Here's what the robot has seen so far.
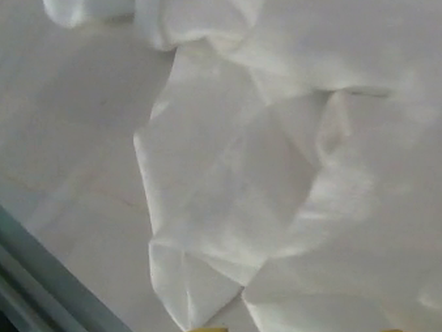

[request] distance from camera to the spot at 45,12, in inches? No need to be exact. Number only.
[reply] 16
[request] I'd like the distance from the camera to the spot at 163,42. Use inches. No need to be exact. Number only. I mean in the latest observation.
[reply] 12
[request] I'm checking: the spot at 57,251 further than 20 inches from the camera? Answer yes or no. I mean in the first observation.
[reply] no
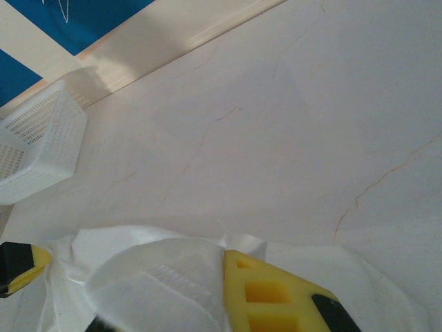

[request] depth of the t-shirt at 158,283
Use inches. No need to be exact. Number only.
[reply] 3
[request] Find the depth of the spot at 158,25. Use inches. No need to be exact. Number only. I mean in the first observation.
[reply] 11
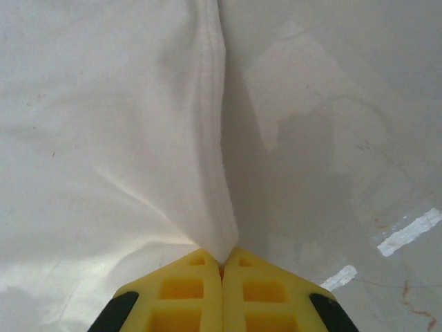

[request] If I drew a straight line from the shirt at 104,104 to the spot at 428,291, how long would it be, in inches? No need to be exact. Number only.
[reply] 8
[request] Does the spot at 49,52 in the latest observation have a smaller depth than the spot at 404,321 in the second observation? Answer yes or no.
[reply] yes
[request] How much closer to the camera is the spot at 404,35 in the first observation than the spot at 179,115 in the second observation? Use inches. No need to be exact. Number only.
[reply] 14
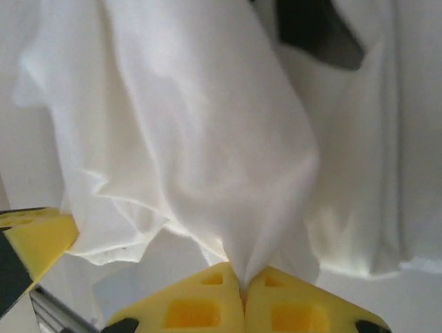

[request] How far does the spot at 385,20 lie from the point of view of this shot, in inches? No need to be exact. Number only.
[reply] 4
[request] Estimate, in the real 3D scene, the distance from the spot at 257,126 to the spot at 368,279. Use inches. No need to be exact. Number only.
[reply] 3
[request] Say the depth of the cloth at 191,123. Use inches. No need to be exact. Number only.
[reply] 4
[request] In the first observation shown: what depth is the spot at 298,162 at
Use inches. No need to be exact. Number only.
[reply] 9
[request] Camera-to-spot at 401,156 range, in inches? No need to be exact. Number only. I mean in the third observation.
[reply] 5
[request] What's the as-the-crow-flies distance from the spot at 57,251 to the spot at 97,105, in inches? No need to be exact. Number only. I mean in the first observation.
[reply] 4
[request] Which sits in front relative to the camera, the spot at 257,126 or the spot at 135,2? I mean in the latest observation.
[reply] spot at 257,126
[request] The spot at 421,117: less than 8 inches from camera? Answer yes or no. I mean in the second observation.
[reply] no
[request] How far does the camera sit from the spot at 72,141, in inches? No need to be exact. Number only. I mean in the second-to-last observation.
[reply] 7
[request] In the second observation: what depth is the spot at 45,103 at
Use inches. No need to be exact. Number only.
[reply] 28
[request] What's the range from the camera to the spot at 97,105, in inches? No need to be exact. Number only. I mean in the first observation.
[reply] 13
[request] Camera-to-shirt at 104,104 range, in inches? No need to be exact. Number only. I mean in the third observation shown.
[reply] 6
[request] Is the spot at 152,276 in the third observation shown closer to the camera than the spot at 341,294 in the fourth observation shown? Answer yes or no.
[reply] yes
